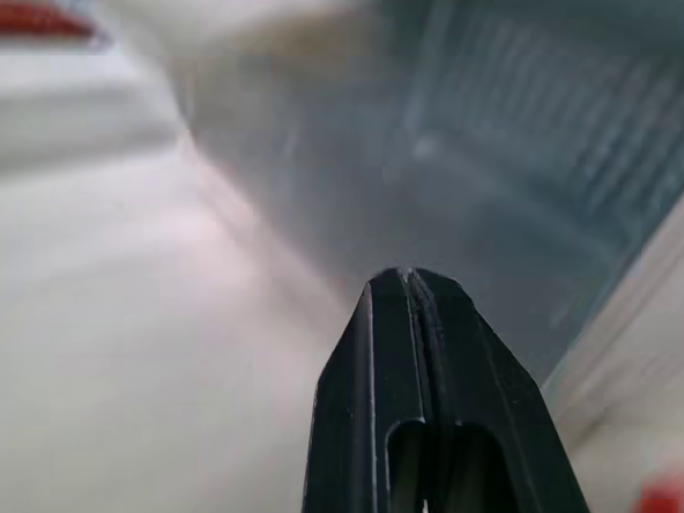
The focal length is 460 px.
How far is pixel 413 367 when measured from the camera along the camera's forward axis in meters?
0.064

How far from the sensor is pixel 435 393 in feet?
0.202

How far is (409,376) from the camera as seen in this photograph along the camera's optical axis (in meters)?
0.063

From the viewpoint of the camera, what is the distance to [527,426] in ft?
0.193

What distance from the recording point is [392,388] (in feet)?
0.200

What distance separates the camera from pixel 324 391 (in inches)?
2.53

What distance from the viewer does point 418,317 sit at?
0.240ft

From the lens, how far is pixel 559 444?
0.058m

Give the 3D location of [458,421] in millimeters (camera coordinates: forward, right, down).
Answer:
(57, 15, 21)

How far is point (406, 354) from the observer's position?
0.214ft
